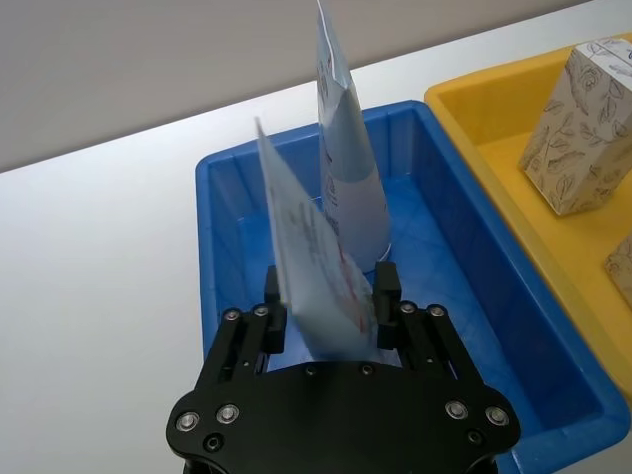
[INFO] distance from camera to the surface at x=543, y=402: 0.210 m
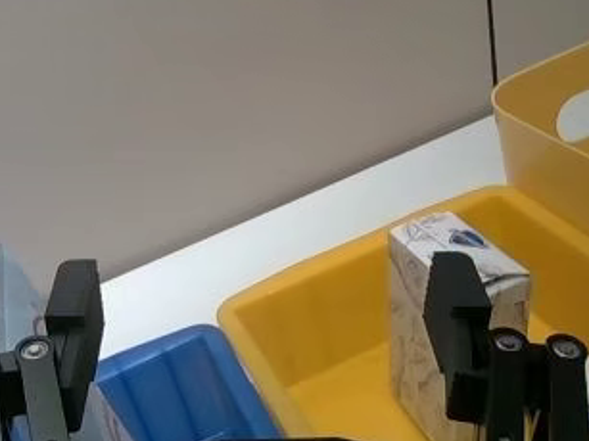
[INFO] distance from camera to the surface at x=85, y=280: 0.167 m
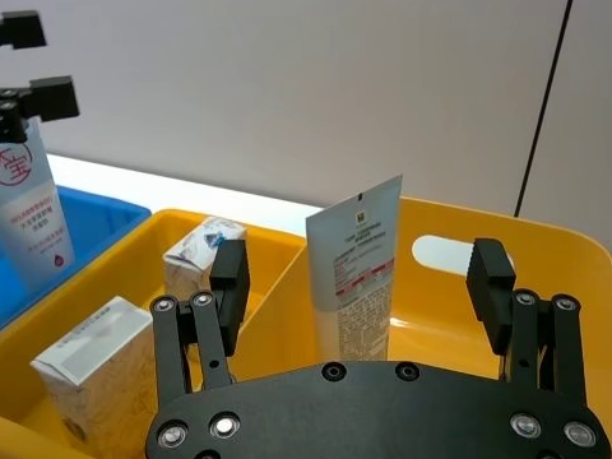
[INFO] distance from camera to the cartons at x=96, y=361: 0.279 m
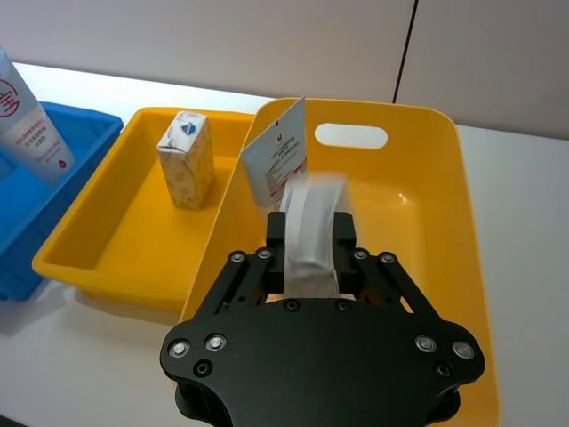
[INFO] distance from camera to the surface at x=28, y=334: 0.356 m
